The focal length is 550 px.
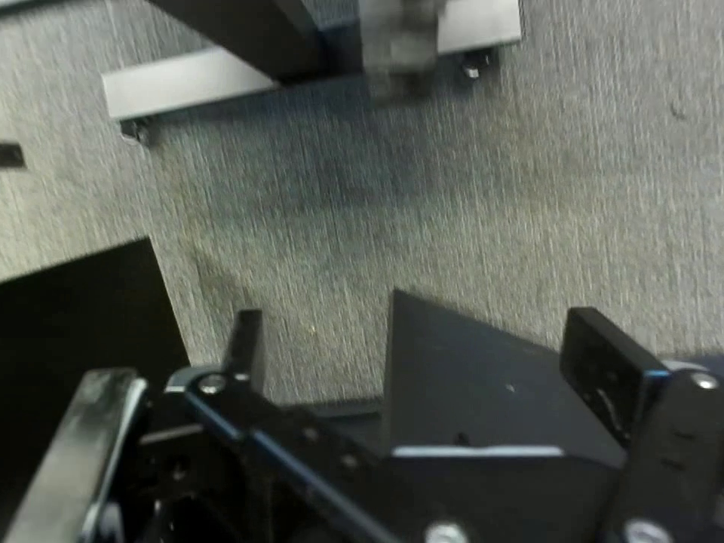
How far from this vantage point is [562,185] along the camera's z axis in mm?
843

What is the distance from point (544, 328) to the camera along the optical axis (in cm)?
88.4

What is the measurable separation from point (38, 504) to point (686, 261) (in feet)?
3.048

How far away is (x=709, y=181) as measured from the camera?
82.5 centimetres

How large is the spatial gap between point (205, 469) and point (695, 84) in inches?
35.36

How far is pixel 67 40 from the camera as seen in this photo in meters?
0.872

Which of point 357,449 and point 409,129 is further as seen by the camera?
point 409,129

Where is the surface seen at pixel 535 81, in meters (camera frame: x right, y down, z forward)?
(0.249, -0.273, 0.821)

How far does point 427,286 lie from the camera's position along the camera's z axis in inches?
35.01

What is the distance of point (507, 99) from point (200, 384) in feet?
2.644

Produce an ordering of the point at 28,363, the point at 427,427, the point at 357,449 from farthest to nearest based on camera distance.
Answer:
1. the point at 427,427
2. the point at 28,363
3. the point at 357,449

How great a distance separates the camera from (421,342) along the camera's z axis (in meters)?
0.900

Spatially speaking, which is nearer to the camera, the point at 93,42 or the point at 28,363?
the point at 28,363

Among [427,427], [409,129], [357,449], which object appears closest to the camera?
[357,449]

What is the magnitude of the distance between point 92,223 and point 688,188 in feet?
3.070

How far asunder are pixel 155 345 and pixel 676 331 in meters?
0.776

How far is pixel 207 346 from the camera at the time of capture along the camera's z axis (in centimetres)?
94.3

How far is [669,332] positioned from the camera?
86.8 cm

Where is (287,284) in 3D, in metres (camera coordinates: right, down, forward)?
(-0.124, 0.022, 0.911)

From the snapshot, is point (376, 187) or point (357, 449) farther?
point (376, 187)

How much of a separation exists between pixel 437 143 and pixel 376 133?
94 mm

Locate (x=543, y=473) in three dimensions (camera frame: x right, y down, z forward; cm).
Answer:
(3.0, 3.3, 9.4)

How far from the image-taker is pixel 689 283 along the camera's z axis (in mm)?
852
